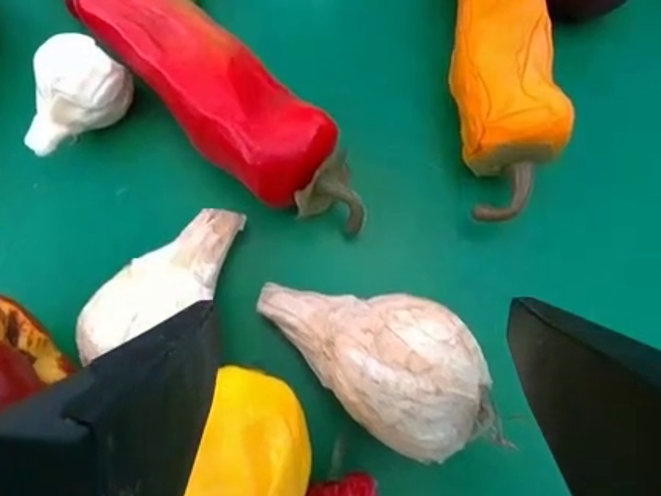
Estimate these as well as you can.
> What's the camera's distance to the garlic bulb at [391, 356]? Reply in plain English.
Looking through the camera, the garlic bulb at [391, 356] is about 0.131 m away.
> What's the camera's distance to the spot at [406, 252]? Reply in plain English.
Looking through the camera, the spot at [406, 252] is about 0.178 m away.
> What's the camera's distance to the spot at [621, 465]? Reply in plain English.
Looking through the camera, the spot at [621, 465] is about 0.076 m away.
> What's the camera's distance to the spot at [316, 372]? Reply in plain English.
Looking through the camera, the spot at [316, 372] is about 0.149 m away.
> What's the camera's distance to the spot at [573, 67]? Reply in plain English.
Looking through the camera, the spot at [573, 67] is about 0.203 m away.
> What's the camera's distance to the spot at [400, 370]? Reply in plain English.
Looking through the camera, the spot at [400, 370] is about 0.129 m away.
